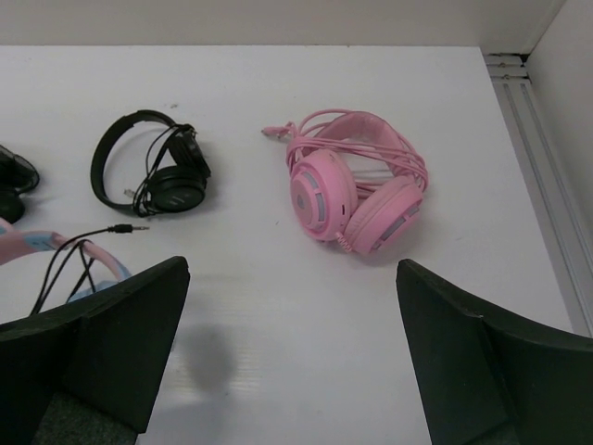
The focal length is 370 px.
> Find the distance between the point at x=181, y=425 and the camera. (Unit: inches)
About 14.7 in.
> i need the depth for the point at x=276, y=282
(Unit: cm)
About 44.3 cm.
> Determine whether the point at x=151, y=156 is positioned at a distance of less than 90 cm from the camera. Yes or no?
Yes.
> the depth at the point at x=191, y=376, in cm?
About 39.4 cm.
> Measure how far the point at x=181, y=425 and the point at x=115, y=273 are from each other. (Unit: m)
About 0.181 m.
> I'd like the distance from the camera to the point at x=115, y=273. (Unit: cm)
About 30.9 cm.
